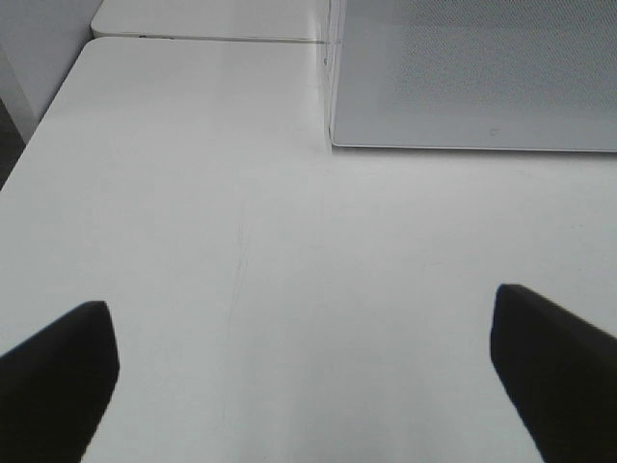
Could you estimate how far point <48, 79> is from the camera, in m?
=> 0.612 m
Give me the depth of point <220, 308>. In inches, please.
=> 16.2 in
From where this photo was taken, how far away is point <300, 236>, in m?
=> 0.466 m
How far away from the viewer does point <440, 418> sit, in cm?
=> 35.3 cm
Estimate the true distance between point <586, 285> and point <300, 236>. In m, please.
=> 0.264 m
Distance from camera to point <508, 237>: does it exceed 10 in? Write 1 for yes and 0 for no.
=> 1
